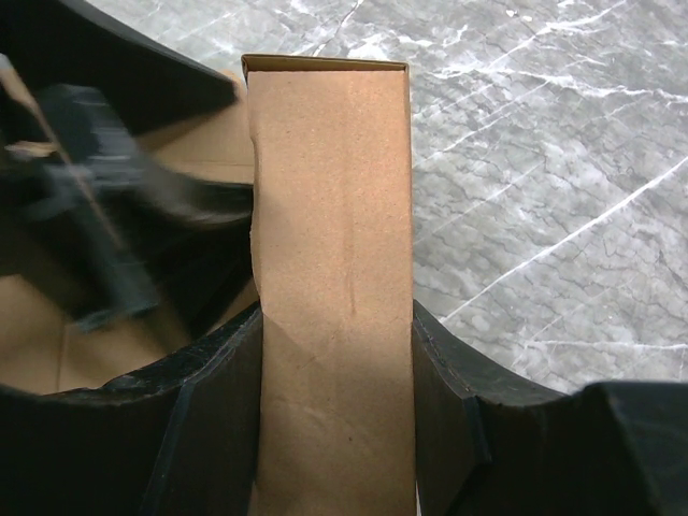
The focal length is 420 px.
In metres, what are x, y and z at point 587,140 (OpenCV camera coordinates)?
(0.132, -0.065, 0.236)

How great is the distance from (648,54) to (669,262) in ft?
0.406

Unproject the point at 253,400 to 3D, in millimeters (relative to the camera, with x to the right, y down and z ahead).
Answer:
(-27, 39, 114)

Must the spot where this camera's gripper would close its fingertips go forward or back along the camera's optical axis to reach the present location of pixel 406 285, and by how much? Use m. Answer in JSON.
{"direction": "back", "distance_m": 0.028}

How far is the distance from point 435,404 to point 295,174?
0.245 ft

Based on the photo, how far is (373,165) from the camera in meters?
0.124

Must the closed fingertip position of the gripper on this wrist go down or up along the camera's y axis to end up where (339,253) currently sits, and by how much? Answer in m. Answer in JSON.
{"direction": "up", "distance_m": 0.019}

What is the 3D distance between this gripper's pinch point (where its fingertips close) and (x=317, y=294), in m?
0.028

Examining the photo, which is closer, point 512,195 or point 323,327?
point 323,327

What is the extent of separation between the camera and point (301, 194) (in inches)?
4.88

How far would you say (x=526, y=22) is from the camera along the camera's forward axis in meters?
0.239

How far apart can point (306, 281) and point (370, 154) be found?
0.136 ft

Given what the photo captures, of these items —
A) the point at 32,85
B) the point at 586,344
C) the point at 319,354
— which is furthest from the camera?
the point at 586,344

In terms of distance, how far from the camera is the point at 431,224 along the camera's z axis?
21.9cm

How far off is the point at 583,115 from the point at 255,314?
0.716 feet

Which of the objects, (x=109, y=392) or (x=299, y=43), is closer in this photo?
(x=109, y=392)

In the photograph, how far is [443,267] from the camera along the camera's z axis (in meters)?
0.217

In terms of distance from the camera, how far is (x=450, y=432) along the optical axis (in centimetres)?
7.0

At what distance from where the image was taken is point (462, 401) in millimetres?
62

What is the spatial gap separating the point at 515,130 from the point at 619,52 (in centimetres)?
8.5

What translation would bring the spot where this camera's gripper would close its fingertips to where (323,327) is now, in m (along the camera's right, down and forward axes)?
(-0.003, 0.002, -0.027)

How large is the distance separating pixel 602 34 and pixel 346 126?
211 millimetres

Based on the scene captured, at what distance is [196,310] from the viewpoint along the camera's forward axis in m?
0.147

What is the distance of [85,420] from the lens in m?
0.046

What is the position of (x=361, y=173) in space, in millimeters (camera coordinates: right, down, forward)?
(3, -24, 123)

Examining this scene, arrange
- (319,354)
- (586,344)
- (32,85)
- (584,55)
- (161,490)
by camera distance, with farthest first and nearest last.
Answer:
(584,55) > (586,344) > (32,85) > (319,354) > (161,490)
